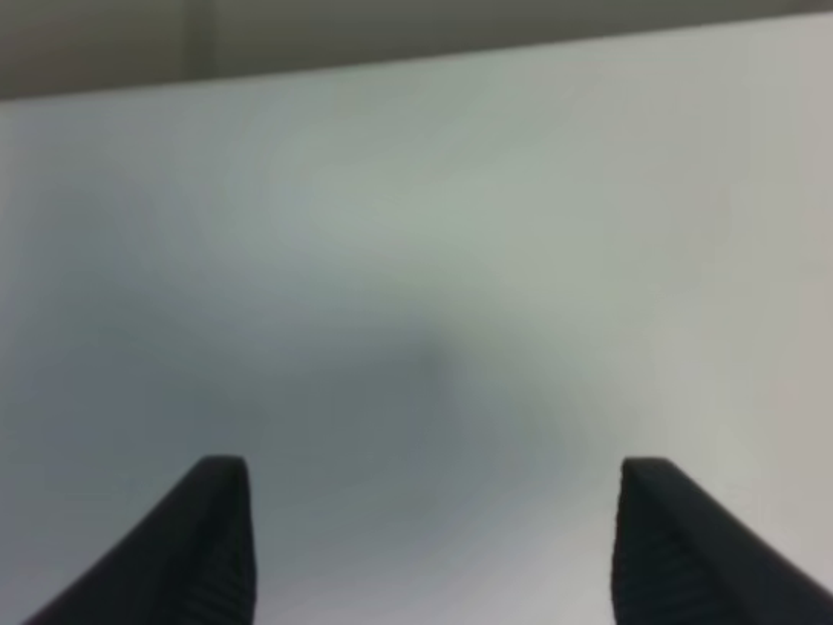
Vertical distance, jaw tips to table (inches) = 3.4
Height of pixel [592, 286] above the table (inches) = 0.0
